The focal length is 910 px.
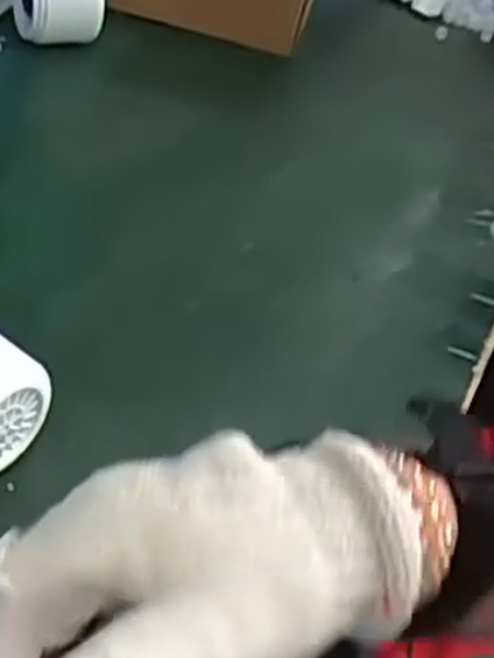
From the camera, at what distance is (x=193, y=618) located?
0.773ft

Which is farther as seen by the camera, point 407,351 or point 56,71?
point 56,71

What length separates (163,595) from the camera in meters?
0.239

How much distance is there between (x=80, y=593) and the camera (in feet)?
0.843

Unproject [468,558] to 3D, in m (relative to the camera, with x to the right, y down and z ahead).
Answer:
(0.071, 0.074, 0.294)

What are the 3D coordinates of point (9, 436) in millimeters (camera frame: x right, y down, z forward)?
(-100, 45, 373)

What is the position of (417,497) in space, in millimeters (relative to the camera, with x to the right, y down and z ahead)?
(52, 52, 279)

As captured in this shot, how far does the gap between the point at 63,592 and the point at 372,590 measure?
0.293 feet

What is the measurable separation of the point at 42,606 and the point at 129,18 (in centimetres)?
57.8

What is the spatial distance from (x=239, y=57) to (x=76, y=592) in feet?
1.832

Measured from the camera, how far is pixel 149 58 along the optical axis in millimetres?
711

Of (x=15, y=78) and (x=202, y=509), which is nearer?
(x=202, y=509)

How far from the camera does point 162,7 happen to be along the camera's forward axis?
732 millimetres

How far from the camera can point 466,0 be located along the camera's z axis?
35.93 inches

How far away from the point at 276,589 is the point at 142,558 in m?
0.039

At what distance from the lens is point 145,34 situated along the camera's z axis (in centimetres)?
72.9

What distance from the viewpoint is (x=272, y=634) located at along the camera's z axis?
0.797 ft

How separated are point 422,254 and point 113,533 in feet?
1.189

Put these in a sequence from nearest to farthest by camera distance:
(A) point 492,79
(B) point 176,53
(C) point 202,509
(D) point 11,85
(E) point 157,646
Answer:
(E) point 157,646 < (C) point 202,509 < (D) point 11,85 < (B) point 176,53 < (A) point 492,79

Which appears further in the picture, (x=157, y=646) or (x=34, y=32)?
(x=34, y=32)

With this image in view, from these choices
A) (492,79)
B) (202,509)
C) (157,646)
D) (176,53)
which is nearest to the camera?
(157,646)

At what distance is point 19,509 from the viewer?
14.97 inches

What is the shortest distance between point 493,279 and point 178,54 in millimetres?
312
